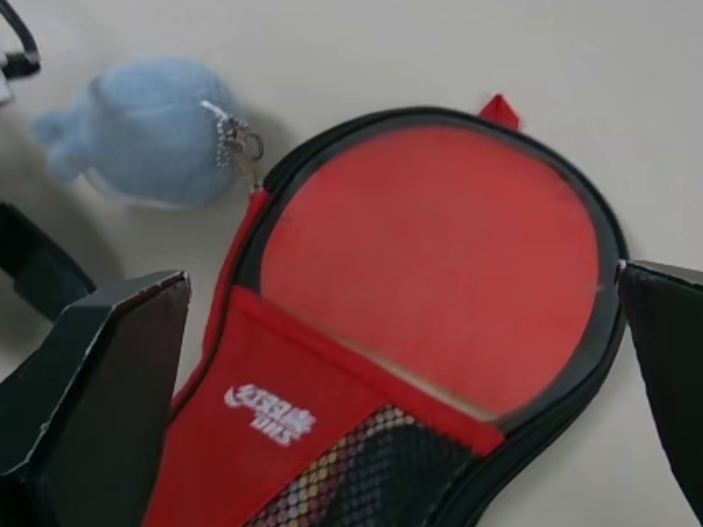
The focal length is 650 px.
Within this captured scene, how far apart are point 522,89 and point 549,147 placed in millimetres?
54

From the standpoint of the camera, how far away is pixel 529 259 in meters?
0.30

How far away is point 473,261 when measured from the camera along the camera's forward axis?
0.977 feet

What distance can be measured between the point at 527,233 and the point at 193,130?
0.16m

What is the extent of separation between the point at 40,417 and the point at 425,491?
0.632ft

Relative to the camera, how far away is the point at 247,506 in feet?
0.77

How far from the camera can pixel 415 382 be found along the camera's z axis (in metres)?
0.27

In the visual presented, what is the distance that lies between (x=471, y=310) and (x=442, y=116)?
111 mm

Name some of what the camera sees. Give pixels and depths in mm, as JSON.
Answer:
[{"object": "case", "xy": [386, 351], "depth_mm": 275}, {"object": "small pale blue-grey wad", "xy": [145, 130], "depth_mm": 284}, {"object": "table tennis paddle", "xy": [430, 256], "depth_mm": 298}]

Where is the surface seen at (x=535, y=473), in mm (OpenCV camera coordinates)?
(74, 84, 270)

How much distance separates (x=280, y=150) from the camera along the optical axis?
34.3cm

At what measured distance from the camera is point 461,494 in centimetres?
23.5

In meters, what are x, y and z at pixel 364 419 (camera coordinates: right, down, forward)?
(0.005, 0.058, 0.249)

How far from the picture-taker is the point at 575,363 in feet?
0.88

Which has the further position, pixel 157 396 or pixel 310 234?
pixel 310 234

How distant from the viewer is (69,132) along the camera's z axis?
0.28m

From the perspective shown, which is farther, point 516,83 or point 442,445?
point 516,83

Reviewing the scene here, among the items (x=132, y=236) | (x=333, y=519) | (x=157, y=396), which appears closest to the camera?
(x=157, y=396)
